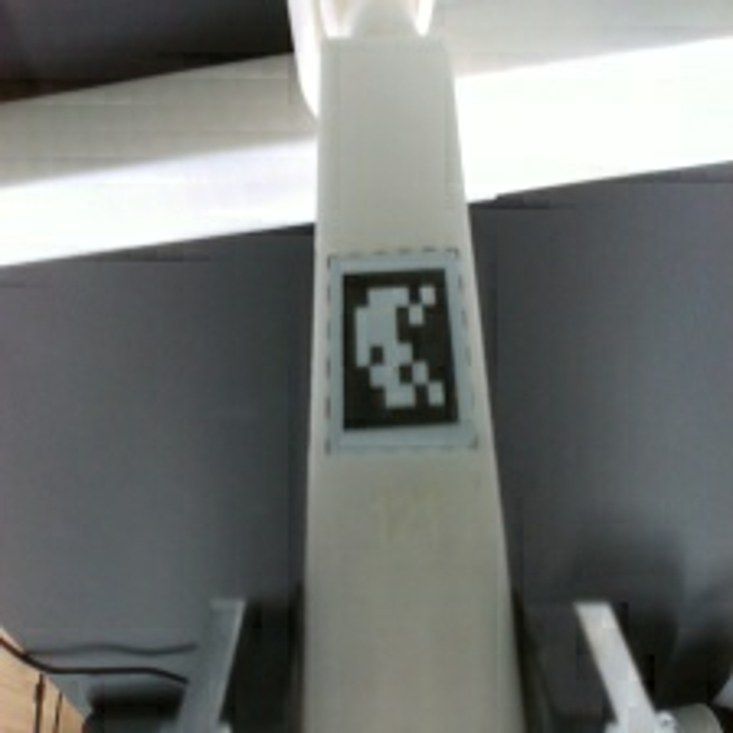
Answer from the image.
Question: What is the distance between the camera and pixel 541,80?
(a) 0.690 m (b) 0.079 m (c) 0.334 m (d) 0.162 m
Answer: d

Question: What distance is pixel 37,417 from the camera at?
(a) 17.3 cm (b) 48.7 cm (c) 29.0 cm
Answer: c

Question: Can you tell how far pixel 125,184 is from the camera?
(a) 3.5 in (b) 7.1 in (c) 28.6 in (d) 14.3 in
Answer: b

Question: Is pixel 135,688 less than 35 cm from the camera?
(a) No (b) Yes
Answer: a

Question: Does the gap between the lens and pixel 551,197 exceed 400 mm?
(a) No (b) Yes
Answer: a

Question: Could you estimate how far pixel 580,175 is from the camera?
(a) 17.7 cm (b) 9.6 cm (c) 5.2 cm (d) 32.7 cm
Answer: a

